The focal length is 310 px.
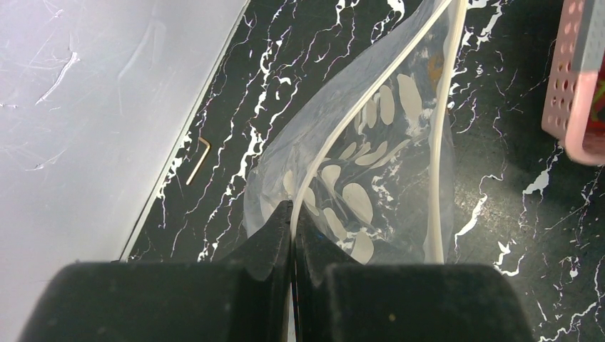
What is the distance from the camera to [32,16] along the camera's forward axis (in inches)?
9.78

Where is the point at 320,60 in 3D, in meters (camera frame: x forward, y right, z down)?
(0.363, 0.028, -0.133)

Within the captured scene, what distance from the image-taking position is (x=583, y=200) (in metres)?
0.277

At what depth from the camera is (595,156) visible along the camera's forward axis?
22.1 centimetres

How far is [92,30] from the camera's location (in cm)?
29.0

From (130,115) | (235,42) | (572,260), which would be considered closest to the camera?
(572,260)

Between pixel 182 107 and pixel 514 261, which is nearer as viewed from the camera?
pixel 514 261

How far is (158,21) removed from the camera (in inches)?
13.51

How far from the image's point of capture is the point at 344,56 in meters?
0.355

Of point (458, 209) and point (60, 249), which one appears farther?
point (60, 249)

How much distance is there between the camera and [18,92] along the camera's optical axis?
26.4cm

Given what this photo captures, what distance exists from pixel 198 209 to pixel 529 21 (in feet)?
1.368

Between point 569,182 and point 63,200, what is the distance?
52.5cm

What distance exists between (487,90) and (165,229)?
40.9cm

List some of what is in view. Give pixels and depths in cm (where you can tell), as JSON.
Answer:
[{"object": "small hex key", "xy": [198, 160], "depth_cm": 39.9}, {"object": "zipper", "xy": [335, 135]}, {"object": "clear dotted zip-top bag", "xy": [357, 185]}]

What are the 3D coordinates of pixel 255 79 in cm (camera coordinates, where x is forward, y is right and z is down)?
(38.5, -5.1, -11.8)

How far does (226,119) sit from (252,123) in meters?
0.037

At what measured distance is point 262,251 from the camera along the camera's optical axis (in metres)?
0.087
